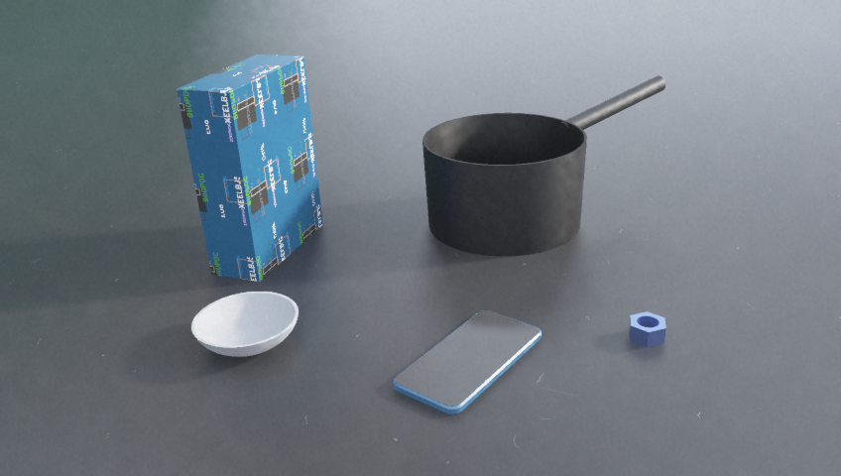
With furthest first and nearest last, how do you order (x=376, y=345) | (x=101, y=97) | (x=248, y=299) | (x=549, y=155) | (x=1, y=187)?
(x=101, y=97), (x=1, y=187), (x=549, y=155), (x=248, y=299), (x=376, y=345)

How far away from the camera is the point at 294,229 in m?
0.942

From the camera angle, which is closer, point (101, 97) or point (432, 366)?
point (432, 366)

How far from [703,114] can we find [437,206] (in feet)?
2.178

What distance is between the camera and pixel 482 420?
0.645m

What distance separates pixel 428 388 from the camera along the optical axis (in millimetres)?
675

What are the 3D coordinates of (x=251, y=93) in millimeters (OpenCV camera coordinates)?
(-180, -154, 822)

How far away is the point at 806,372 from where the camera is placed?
26.89 inches

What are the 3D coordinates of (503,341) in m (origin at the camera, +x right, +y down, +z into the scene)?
(0.079, 0.099, 0.735)

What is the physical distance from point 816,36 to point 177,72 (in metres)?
1.540

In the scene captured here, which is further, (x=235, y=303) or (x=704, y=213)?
(x=704, y=213)

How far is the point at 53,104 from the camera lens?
1629mm

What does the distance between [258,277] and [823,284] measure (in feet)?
2.018

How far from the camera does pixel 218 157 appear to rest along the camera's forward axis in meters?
0.825

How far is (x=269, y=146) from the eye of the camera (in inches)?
34.15

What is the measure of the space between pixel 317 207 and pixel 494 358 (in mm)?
379

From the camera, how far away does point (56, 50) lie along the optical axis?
2.158 meters
